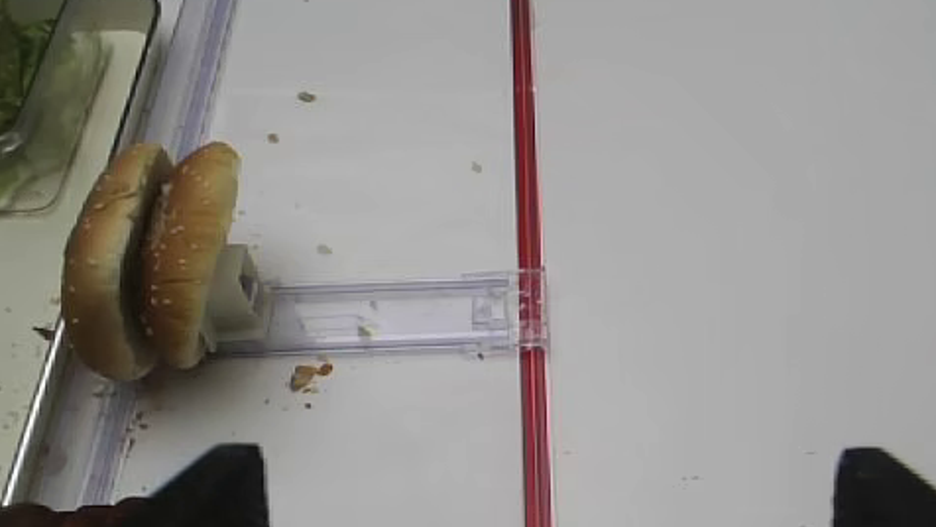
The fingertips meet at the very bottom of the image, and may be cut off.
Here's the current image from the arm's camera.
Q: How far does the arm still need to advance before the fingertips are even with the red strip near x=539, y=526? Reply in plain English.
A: The gripper's remaining advance to be level with the red strip near x=539, y=526 is 19 cm.
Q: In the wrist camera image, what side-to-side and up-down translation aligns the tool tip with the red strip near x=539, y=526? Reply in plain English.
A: The sideways and vertical offset from the gripper's axis to the red strip near x=539, y=526 is 0 cm to the left and 15 cm down.
